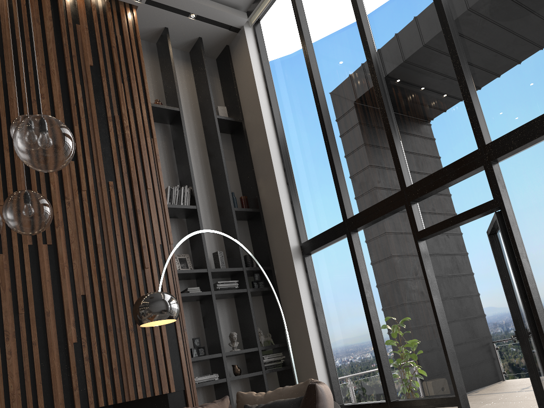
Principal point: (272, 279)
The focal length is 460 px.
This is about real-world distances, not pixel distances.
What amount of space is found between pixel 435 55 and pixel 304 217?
2.39 m

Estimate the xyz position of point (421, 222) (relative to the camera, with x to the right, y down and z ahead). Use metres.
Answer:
(1.47, -0.56, 4.59)

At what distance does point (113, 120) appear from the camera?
5265 millimetres

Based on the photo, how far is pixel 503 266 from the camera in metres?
4.56

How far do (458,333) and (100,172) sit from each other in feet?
21.6

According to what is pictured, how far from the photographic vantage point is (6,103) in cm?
464

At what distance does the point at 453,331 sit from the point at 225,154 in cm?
506

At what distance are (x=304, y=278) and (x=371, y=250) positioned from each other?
1.05 meters

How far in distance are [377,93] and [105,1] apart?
3.51 metres

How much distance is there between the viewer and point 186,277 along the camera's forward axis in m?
5.65

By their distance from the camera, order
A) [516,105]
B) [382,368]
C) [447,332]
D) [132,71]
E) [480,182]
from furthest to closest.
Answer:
[132,71] → [382,368] → [447,332] → [480,182] → [516,105]

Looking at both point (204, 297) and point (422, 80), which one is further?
point (204, 297)

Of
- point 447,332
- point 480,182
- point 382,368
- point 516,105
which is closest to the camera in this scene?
point 516,105

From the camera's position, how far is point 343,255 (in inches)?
217

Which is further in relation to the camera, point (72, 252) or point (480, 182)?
point (72, 252)

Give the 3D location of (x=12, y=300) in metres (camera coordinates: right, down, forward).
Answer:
(-2.35, 0.19, 4.20)

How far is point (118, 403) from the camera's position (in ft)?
16.0

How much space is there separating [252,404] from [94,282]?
78.9 inches

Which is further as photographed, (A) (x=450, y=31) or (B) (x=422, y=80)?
(B) (x=422, y=80)

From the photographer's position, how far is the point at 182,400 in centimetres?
486

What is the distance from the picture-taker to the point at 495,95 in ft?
13.0

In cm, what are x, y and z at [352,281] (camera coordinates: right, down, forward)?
(94, 2, 541)

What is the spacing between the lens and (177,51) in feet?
21.9
